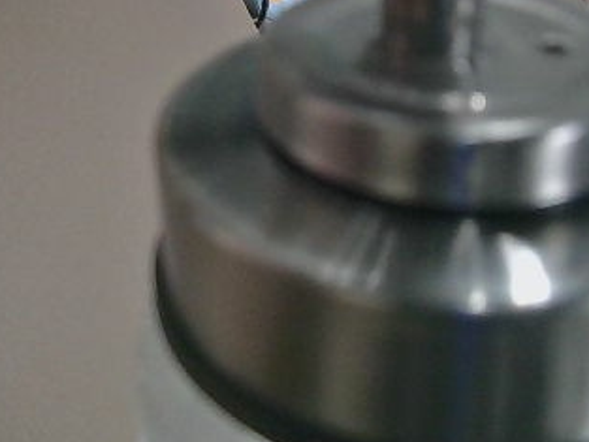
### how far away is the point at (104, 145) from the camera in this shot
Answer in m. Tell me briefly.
The z-distance from the camera to the point at (104, 145) is 0.384m.

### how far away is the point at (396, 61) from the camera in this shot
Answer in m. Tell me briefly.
The z-distance from the camera to the point at (396, 61) is 0.242m.

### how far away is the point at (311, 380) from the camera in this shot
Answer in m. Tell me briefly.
The z-distance from the camera to the point at (311, 380) is 0.228m.

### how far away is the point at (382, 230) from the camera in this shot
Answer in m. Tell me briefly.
The z-distance from the camera to the point at (382, 230) is 0.229m.

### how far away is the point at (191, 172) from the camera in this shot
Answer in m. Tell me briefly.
The z-distance from the camera to the point at (191, 172) is 0.262m.

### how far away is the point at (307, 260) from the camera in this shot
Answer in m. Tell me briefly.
The z-distance from the camera to the point at (307, 260) is 0.222m.

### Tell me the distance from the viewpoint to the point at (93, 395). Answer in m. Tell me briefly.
The point at (93, 395) lies at roughly 0.331m from the camera.

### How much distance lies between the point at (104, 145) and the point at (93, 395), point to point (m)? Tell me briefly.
Going straight from the point at (104, 145) to the point at (93, 395) covers 0.112m.

